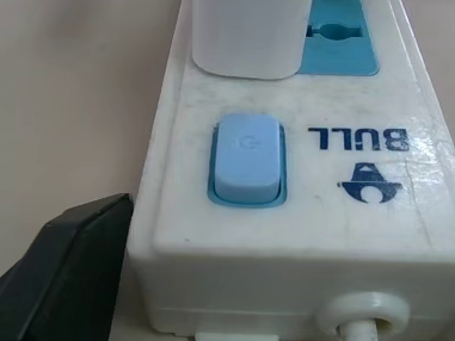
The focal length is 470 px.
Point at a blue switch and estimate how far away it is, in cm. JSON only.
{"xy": [247, 171], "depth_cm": 7.7}
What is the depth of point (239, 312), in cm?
8.4
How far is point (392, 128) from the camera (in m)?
0.09
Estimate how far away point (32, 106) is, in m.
0.14
